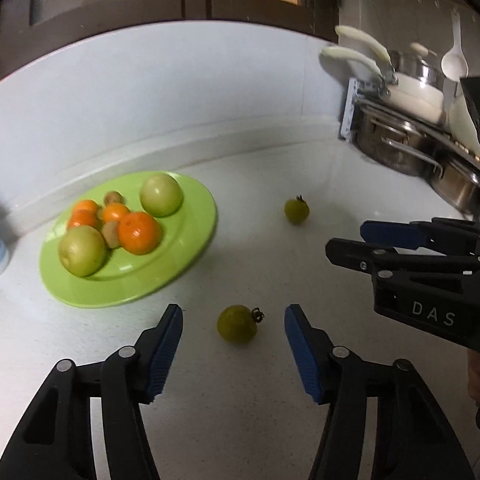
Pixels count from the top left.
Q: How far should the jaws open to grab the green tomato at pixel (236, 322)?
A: 2.7 cm
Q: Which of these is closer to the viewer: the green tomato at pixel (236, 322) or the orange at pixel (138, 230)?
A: the green tomato
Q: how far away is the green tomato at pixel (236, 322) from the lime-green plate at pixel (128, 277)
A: 10.7 cm
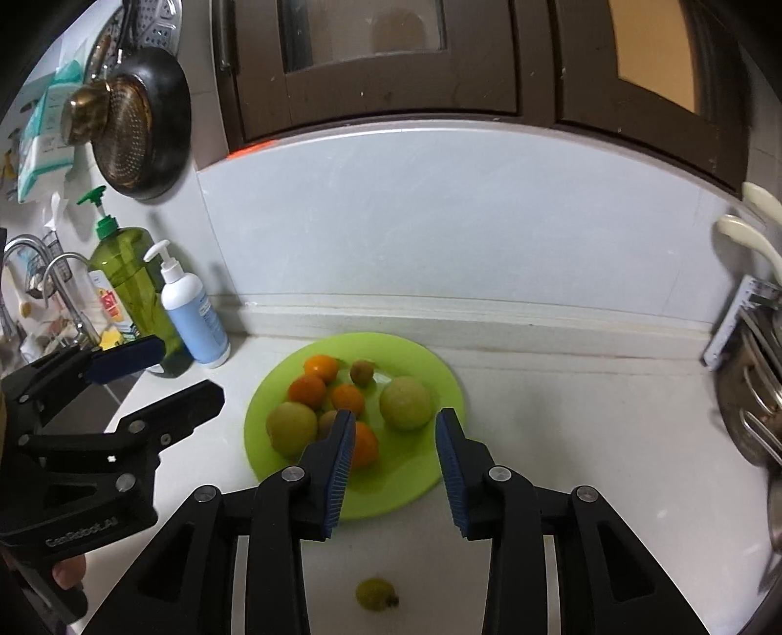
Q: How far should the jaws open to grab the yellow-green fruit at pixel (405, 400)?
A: 4.6 cm
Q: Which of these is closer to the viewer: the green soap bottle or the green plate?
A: the green plate
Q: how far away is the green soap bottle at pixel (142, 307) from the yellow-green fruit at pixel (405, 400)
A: 34.2 cm
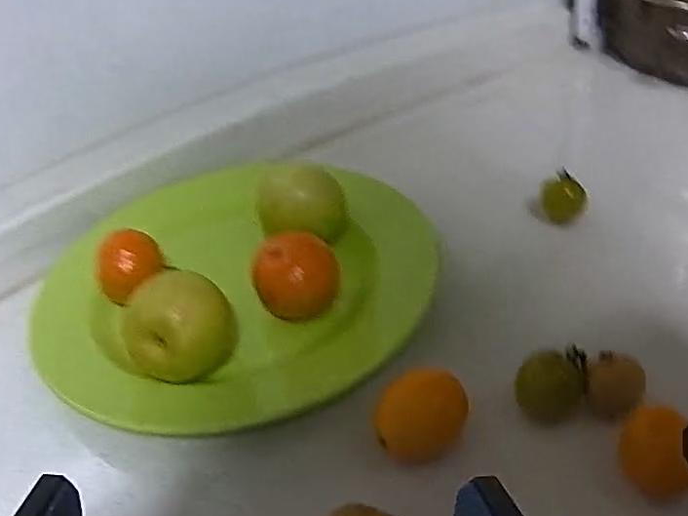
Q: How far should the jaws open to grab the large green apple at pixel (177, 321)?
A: 4.9 cm
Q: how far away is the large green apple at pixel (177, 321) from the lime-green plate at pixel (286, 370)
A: 5.1 cm
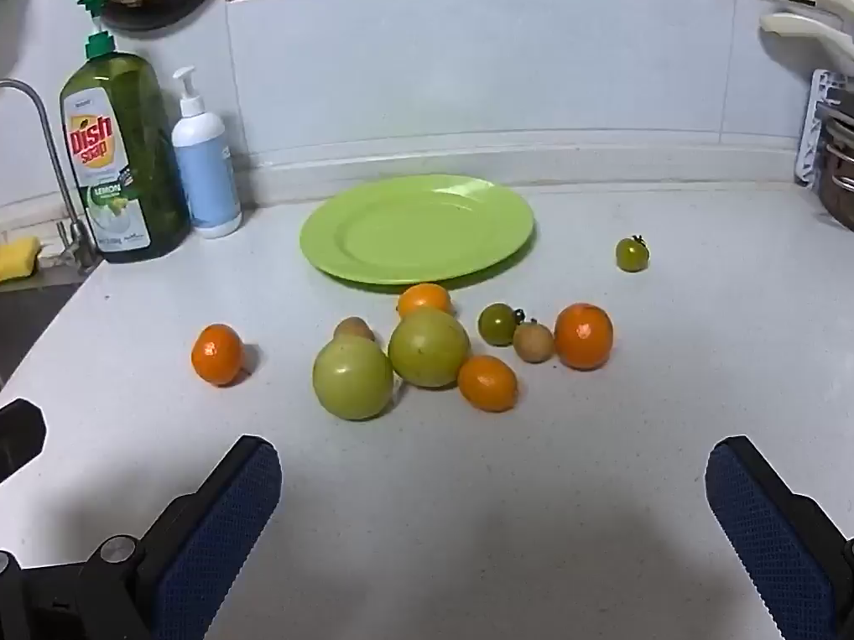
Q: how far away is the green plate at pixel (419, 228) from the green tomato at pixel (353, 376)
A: 23.8 cm
